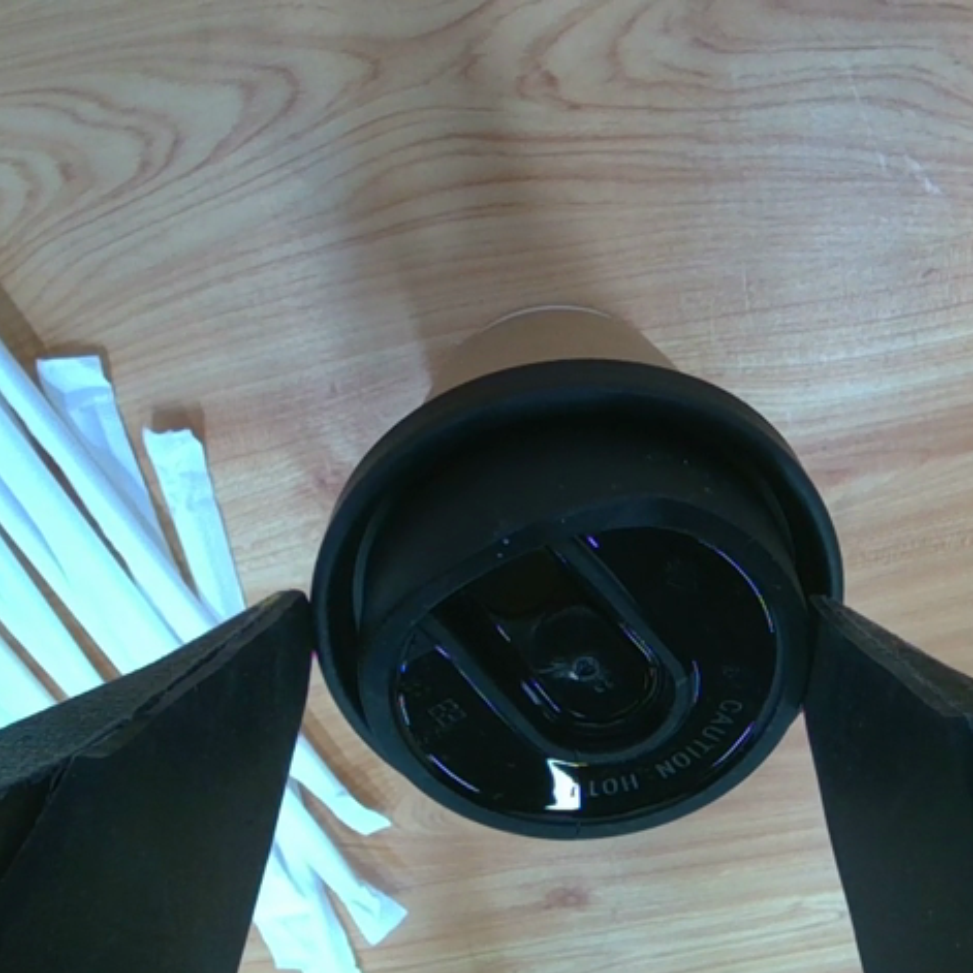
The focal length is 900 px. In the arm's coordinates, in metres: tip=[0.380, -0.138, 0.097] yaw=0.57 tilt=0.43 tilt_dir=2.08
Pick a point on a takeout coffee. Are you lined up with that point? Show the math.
Takeout coffee: pixel (575, 602)
Spot straight below the gripper: (553, 613)
Offset right in the picture ≈ 0.003 m
Offset up in the picture ≈ 0.011 m
Picture right, in the arm's axes = (cos(yaw), sin(yaw)) = (cos(0.57), sin(0.57)) = (0.842, 0.540)
Picture up, in the arm's axes = (-sin(yaw), cos(yaw)) = (-0.540, 0.842)
Move = offset right × picture right + offset up × picture up = 0.003 × (0.842, 0.540) + 0.011 × (-0.540, 0.842) = (-0.003, 0.011) m
Goal = tip + move = (0.380, -0.138) + (-0.003, 0.011) = (0.377, -0.127) m
Distance to move = √((-0.003)² + 0.011²) = 0.011 m
Lined up (within 0.02 m)? 0.011 < 0.02, so yes
